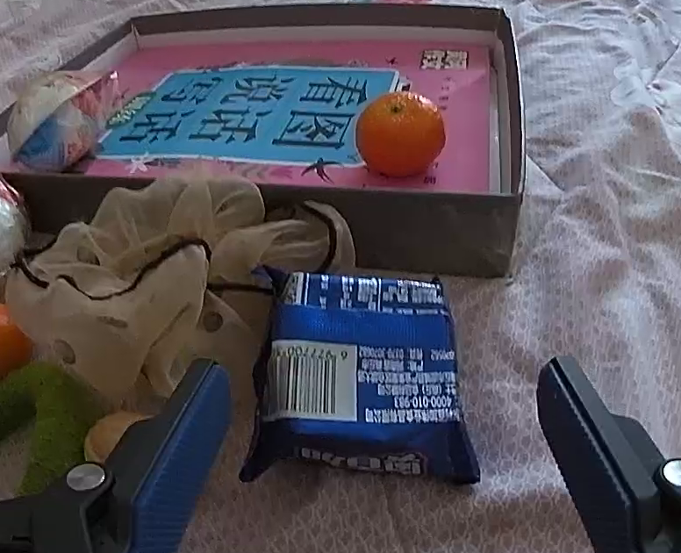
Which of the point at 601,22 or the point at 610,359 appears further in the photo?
the point at 601,22

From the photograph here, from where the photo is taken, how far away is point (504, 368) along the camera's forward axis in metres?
0.170

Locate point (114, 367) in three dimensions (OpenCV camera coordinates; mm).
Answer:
(-64, 27, 143)

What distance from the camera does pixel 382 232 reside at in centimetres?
19.7

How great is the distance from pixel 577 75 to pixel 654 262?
175 mm

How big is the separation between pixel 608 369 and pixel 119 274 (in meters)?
0.166

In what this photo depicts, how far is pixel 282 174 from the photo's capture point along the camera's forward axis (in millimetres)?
252

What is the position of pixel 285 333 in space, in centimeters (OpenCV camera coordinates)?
(-1.5, 1.6, 14.8)

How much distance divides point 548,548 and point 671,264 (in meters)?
0.135

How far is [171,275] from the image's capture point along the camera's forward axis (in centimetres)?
14.8

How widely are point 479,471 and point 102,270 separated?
13.2 centimetres

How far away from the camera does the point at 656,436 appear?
0.465 feet

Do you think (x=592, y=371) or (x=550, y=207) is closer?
(x=592, y=371)

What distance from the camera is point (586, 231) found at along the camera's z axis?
0.211 m

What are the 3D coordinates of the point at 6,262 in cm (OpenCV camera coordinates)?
(-14.3, -0.2, 19.9)

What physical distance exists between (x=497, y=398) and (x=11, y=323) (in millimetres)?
173

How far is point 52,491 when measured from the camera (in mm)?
73

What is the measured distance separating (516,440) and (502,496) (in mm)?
20

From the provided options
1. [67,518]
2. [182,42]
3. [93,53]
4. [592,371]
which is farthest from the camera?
[182,42]

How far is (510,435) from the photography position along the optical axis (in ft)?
0.502

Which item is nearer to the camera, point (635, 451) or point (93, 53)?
point (635, 451)

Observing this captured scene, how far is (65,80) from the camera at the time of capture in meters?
0.255

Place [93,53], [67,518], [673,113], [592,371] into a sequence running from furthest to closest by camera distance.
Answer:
1. [93,53]
2. [673,113]
3. [592,371]
4. [67,518]
